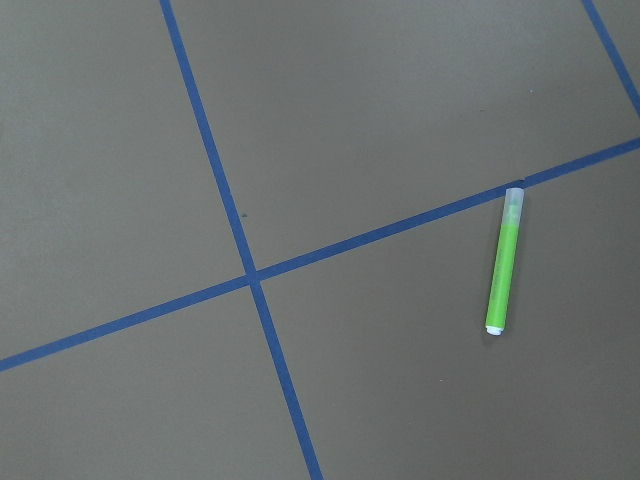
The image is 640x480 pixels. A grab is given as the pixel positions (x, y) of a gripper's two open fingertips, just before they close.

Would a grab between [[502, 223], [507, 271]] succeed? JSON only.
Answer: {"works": false, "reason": "too_narrow"}

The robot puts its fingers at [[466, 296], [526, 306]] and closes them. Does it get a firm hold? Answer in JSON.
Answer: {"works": true}

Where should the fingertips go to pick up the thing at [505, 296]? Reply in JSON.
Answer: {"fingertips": [[482, 255], [523, 264]]}

